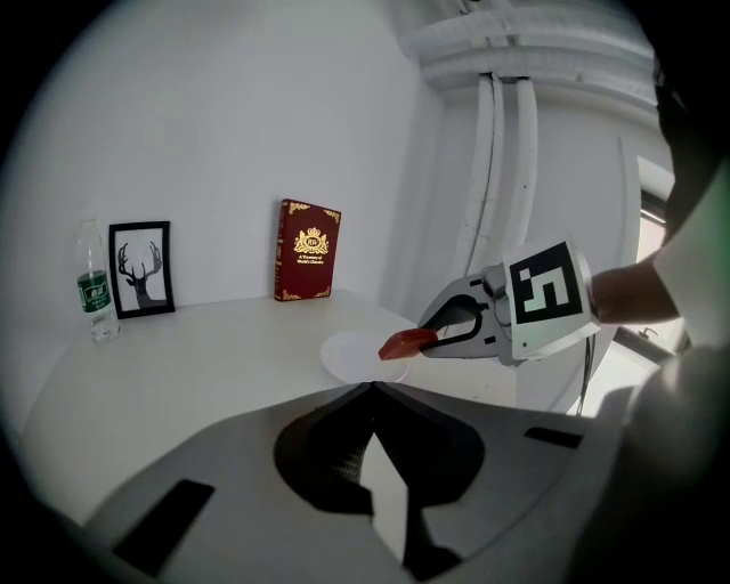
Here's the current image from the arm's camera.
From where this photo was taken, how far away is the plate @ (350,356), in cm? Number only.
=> 29
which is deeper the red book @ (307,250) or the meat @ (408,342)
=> red book
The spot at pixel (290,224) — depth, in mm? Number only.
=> 404
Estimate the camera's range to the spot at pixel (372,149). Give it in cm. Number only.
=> 53
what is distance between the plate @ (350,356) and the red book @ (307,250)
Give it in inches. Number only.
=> 13
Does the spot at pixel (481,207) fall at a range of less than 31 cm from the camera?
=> no
